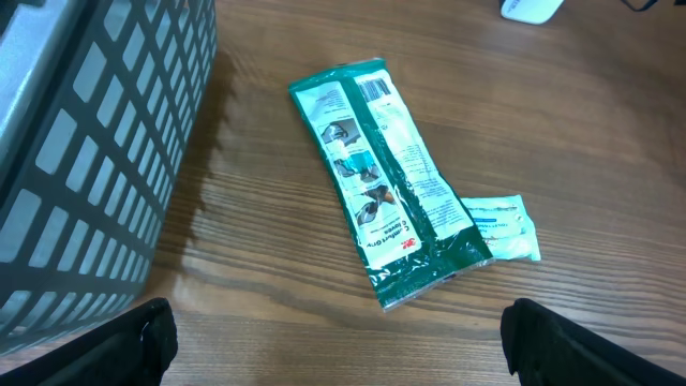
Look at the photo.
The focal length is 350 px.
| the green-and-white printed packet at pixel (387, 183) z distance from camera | 39.9 cm |
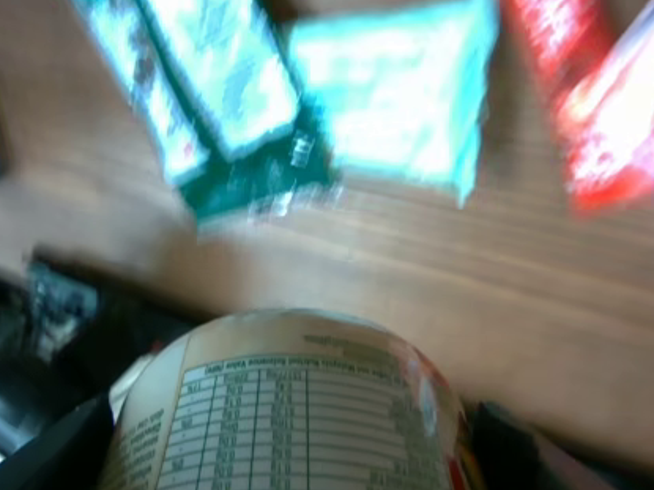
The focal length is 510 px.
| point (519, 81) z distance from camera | 23.2 cm |
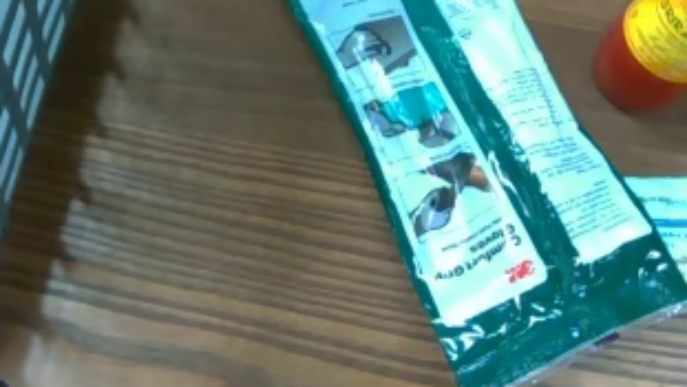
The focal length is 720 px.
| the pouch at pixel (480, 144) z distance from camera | 40.0 cm |
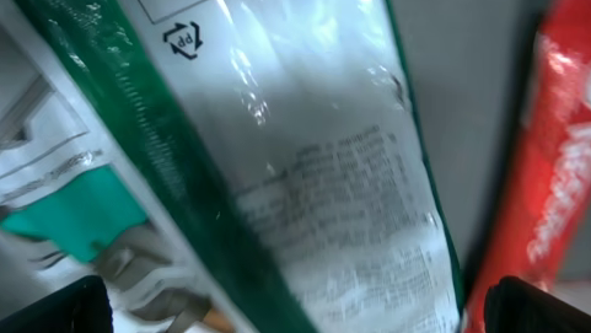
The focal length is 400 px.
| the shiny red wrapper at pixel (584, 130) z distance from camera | 11.3 cm |
